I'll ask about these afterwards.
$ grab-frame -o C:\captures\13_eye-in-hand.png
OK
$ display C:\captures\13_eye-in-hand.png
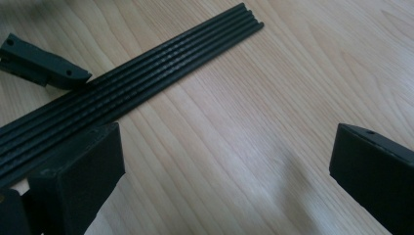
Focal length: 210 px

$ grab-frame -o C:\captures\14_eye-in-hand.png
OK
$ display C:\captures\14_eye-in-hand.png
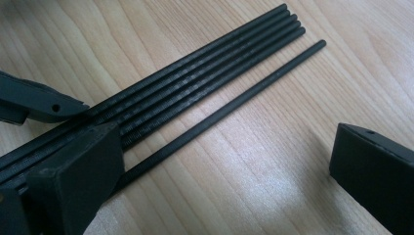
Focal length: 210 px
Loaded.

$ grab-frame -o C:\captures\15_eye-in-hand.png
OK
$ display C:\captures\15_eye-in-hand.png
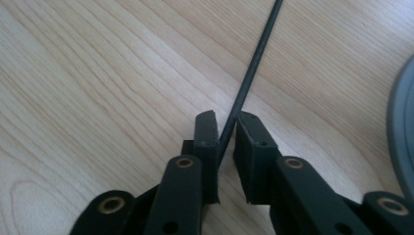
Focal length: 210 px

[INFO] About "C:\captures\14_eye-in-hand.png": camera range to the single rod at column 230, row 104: 10.4 cm
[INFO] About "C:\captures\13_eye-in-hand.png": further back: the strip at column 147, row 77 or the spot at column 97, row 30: the spot at column 97, row 30
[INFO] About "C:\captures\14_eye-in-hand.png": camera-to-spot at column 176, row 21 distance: 12.3 cm
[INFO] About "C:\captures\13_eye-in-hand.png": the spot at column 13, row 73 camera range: 11.1 cm
